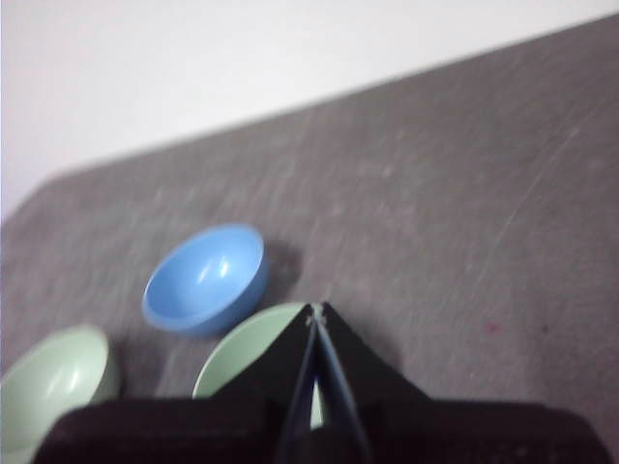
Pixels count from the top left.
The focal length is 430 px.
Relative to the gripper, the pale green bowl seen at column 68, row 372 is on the left.
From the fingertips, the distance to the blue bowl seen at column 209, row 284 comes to 15.7 inches.
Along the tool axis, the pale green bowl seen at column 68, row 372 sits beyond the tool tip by 10.4 inches.
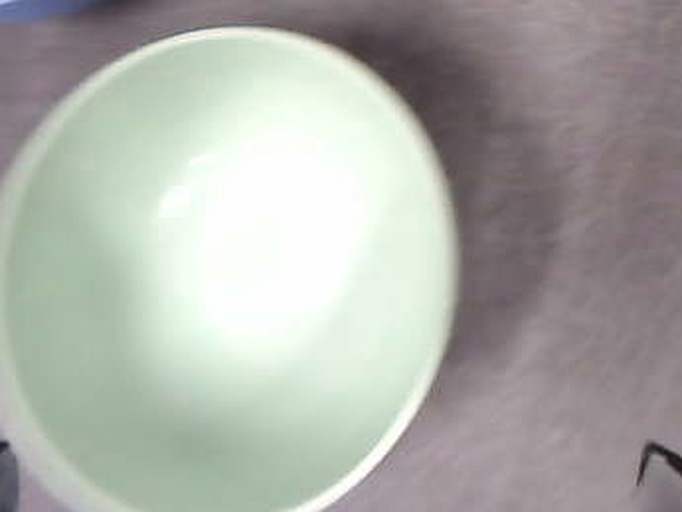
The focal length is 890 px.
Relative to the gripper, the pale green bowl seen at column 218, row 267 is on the left.
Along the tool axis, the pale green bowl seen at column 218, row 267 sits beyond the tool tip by 6.3 inches.
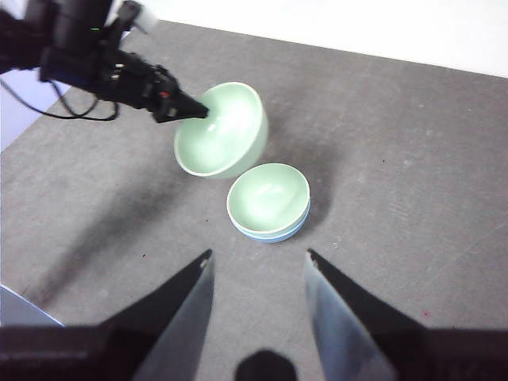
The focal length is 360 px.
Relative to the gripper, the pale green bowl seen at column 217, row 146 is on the left.
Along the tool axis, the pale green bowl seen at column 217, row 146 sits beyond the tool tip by 17.3 inches.
